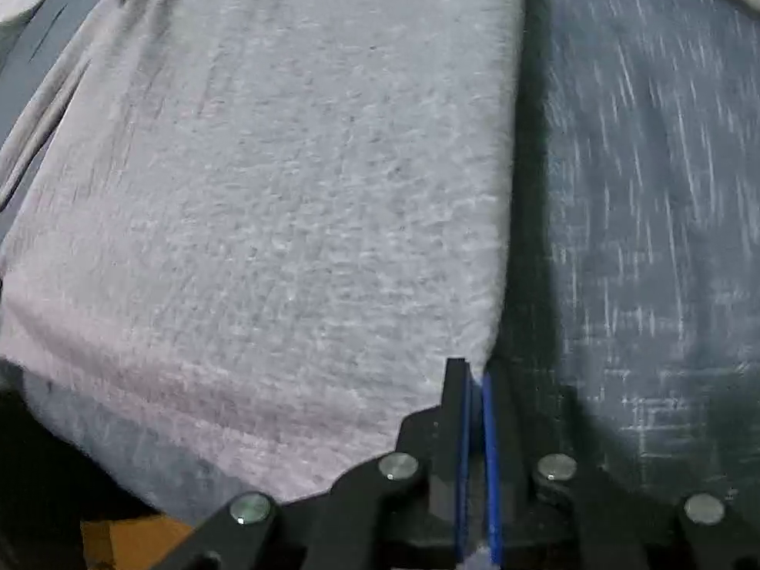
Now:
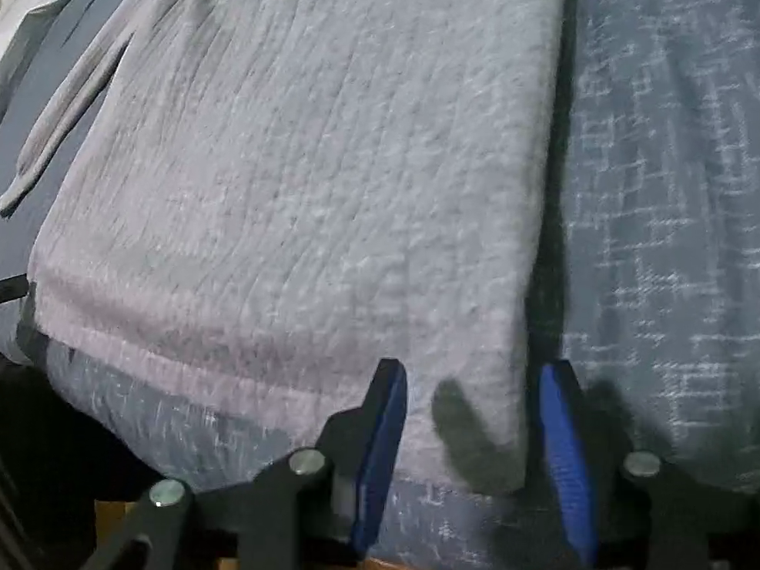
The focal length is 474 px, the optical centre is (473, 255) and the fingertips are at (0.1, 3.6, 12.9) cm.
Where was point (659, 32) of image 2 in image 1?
[625, 53]
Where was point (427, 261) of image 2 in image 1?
[394, 302]
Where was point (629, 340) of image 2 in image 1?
[597, 376]
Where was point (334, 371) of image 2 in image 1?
[293, 421]
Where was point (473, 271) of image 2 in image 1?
[444, 319]
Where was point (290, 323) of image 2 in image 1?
[259, 363]
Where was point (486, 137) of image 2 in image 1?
[448, 167]
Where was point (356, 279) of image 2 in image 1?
[324, 325]
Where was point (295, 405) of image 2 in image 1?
[249, 450]
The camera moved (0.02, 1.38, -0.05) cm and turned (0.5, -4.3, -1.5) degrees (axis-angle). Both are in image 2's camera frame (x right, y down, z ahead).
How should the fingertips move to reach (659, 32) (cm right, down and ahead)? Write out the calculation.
Match in image 1: (625, 53)
Lens distortion: too large to triangulate
Estimated depth ≈ 17.6 cm
Right of the camera ≈ 8.0 cm
Down from the camera ≈ -9.5 cm
Offset = (right, down, depth) − fingertips = (8.0, -9.5, 17.6) − (0.1, 3.6, 12.9) = (7.9, -13.1, 4.7) cm
Between the fingers? no
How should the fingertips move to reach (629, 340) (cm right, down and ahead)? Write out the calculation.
Match in image 1: (597, 376)
Lens distortion: small
With the camera's turn undone = (597, 376) rotated by (-0.5, 4.3, 1.5) degrees = (633, 387)
Disparity in y = 387 − 340 = 47 px
Pixels from centre = 387 − 255 = 132 px
Depth = (focal length × move down − pixels from centre × move ahead) ÷ disparity = (474 × 1.38 − 132 × (-0.05)) ÷ 47 = (654.12 − (-6.6)) ÷ 47 = 660.72 ÷ 47 = 14.1 cm
Right of the camera ≈ 4.9 cm
Down from the camera ≈ 2.7 cm
Offset = (right, down, depth) − fingertips = (4.9, 2.7, 14.1) − (0.1, 3.6, 12.9) = (4.8, -0.9, 1.2) cm
Between the fingers? maybe
